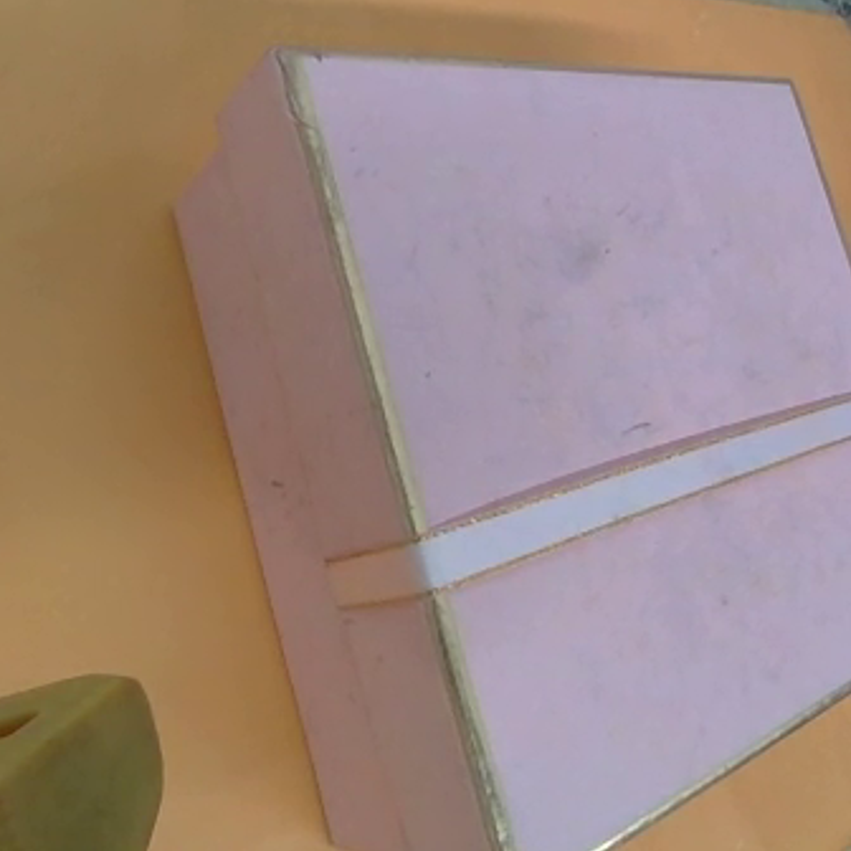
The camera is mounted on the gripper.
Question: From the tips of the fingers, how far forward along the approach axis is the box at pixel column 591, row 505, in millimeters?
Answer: 82 mm

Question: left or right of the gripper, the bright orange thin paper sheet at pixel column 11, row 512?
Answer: Left

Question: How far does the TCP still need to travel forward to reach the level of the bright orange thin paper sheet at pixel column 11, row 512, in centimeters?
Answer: 8.4 cm

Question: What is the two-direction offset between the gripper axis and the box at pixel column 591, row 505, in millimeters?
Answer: Right by 1 mm, down by 34 mm

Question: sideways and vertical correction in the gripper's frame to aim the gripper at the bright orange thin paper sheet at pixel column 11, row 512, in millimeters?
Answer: Left by 109 mm, down by 38 mm

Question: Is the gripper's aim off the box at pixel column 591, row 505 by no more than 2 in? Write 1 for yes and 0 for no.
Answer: 1

